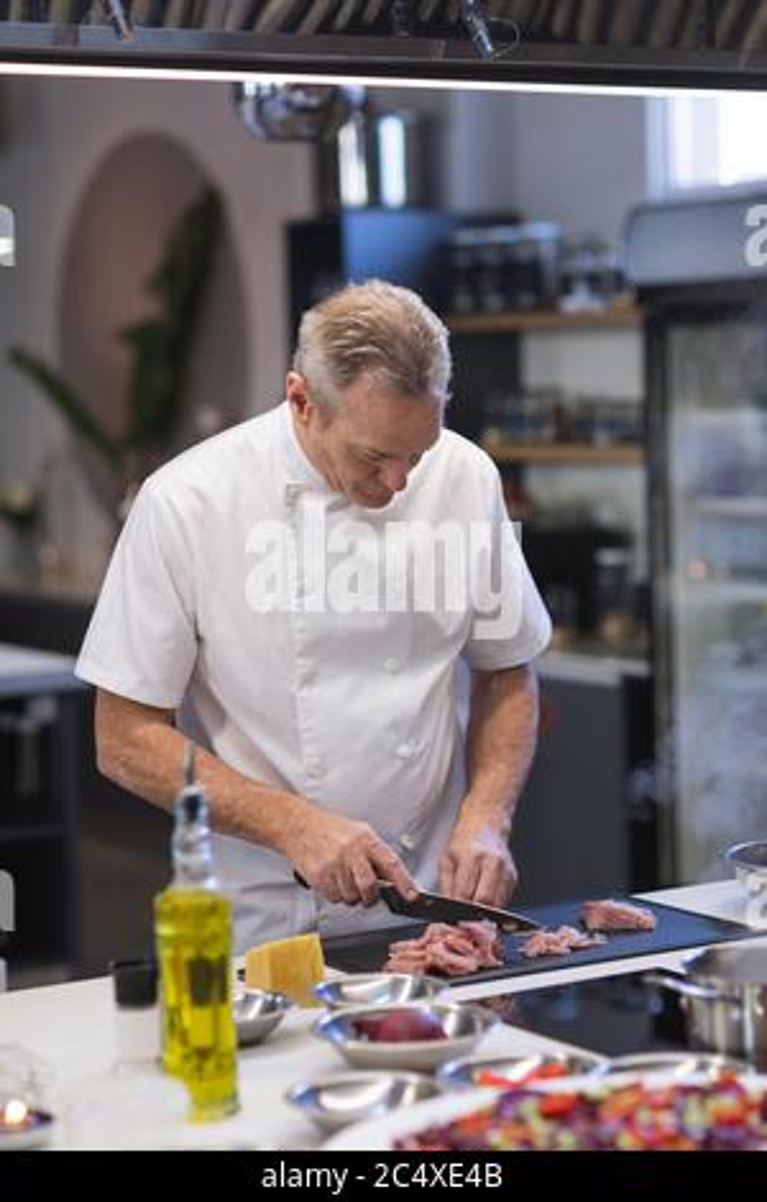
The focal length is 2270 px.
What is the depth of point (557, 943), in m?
2.949
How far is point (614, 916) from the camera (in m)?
3.062
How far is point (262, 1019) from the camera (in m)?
2.557
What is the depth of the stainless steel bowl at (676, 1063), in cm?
230.5
